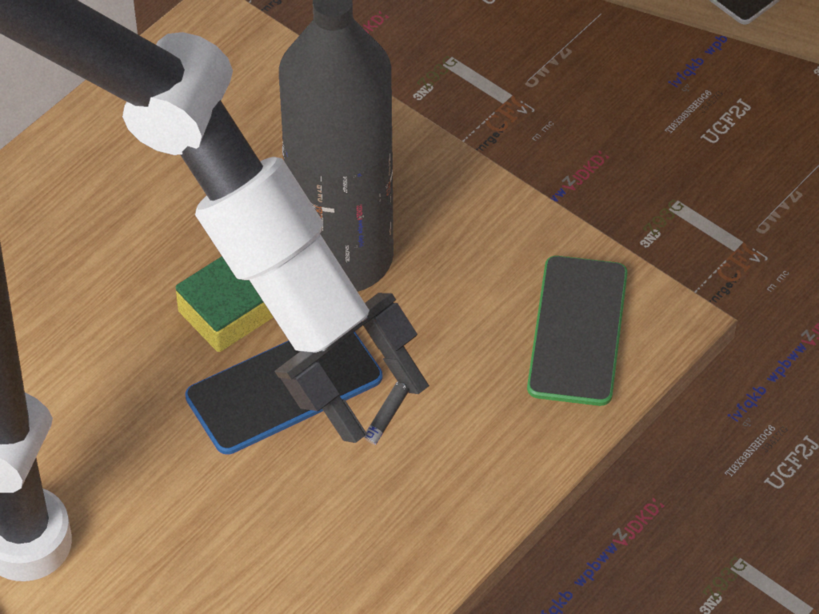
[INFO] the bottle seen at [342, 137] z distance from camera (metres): 2.11
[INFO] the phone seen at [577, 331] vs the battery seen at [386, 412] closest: battery
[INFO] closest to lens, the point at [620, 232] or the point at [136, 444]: point at [136, 444]
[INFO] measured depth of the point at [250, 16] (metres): 2.46
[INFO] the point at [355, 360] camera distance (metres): 2.22
